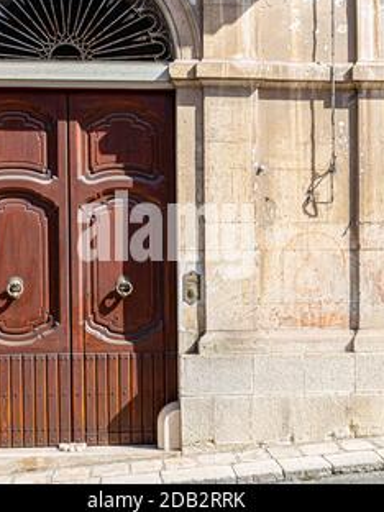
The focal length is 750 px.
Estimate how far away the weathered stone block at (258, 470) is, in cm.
571.5
